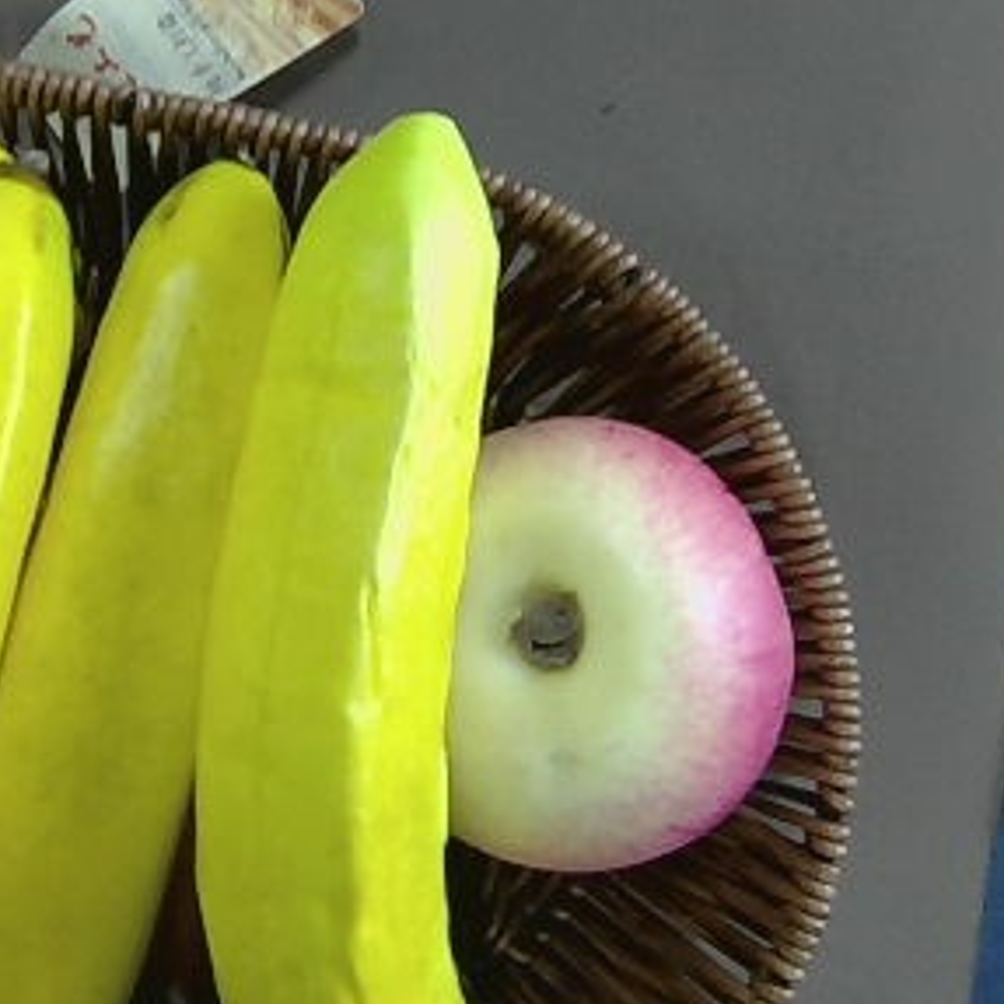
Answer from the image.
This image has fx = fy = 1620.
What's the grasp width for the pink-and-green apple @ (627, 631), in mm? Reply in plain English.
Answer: The physical width of the pink-and-green apple @ (627, 631) comes out to 59 mm.
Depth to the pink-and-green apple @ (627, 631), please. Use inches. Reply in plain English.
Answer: The pink-and-green apple @ (627, 631) appears at a camera distance of 10.5 in.
